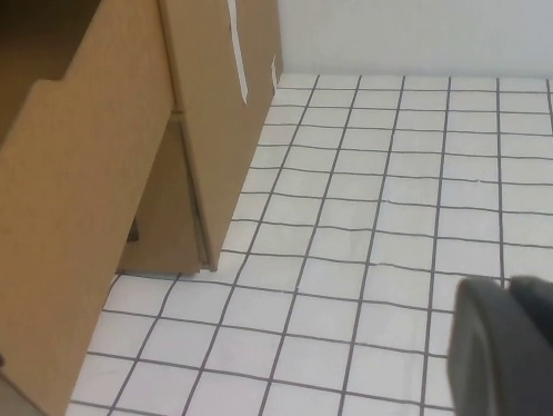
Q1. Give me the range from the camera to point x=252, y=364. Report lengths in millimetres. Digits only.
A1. 451

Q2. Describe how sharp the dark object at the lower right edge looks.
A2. Blurry and out of focus.

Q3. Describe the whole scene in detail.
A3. A white surface marked with a grid of dark lines stretches back to a plain pale wall. On the left stand brown, cardboard-like panels with a shadowed opening, and one of them has thin white strips on it. A dark, blurred object, probably part of the gripper, pokes in at the lower right.

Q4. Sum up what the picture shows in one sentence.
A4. A brown cardboard-like structure stands on a white surface with a dark grid, in front of a pale wall, with a blurred dark object at the lower right edge.

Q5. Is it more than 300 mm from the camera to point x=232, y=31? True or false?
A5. true

